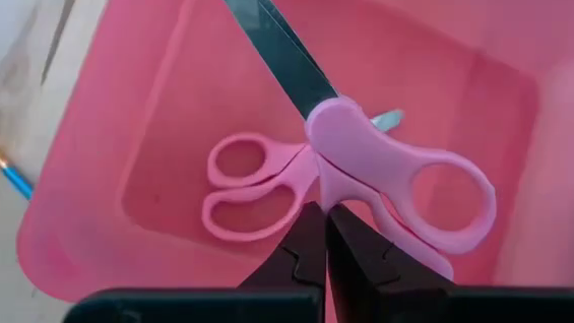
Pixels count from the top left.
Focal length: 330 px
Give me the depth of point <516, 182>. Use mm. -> Roughly 214 mm.
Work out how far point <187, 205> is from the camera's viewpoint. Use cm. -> 16.9 cm.
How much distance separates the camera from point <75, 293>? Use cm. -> Depth: 16.2 cm.
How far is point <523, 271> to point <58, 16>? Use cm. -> Best guess: 30.5 cm.
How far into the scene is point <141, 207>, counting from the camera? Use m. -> Maybe 0.165 m.
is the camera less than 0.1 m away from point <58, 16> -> No.
